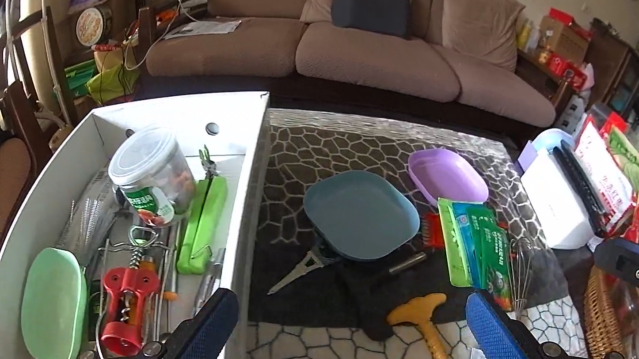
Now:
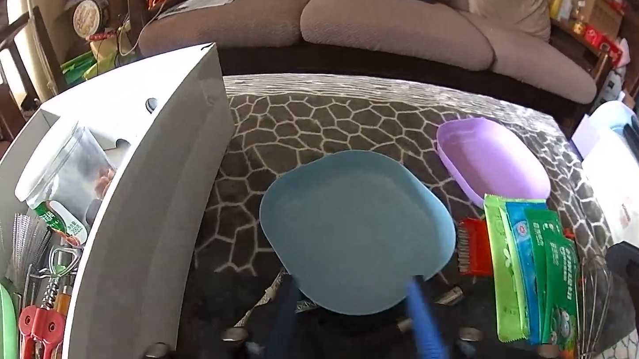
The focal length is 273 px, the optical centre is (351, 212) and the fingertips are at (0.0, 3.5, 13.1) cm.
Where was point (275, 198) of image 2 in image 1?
[310, 198]
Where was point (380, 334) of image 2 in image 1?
[379, 275]
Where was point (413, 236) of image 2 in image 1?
[394, 221]
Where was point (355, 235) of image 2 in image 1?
[360, 220]
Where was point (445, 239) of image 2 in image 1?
[413, 224]
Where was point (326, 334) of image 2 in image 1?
[348, 274]
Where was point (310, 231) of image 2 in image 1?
[333, 217]
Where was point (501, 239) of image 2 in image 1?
[449, 225]
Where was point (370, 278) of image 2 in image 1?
[371, 243]
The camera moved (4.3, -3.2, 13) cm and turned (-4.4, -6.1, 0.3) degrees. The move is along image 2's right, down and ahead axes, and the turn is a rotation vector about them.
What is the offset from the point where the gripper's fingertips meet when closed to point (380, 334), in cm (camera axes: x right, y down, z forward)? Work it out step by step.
Same point in image 1: (379, 275)
Lens distortion: too large to triangulate
Depth ~ 16.0 cm
Right of the camera ~ 1.8 cm
Down from the camera ~ 7.7 cm
From the fingertips = (right, down, depth) - fingertips = (1.8, 7.7, 16.0) - (0.0, 3.5, 13.1) = (1.8, 4.2, 2.9) cm
If I closed now, would that point be between the fingertips? no
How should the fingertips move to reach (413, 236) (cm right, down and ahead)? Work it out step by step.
Same point in image 1: (394, 221)
Lens distortion: small
Corrected for the turn = (394, 221) rotated by (4.4, 6.1, -0.3) degrees = (424, 200)
Disparity in y = 200 - 236 = -36 px
Pixels from centre = 200 - 212 = -12 px
Depth = (focal length * move down - pixels from centre * move ahead) / disparity = (273 * (-3.2) - (-12) * 13) / (-36) = (-873.6 - (-156)) / (-36) = -717.6 / (-36) = 19.9 cm
Right of the camera = (x - centre x) * depth / focal length = (413 - 351) * 19.9 / 273 = 4.5 cm
Down from the camera = (y - centre y) * depth / focal length = (236 - 212) * 19.9 / 273 = 1.7 cm
From the fingertips = (right, down, depth) - fingertips = (4.5, 1.7, 19.9) - (0.0, 3.5, 13.1) = (4.5, -1.8, 6.8) cm
If I closed now, would that point be between the fingertips? no
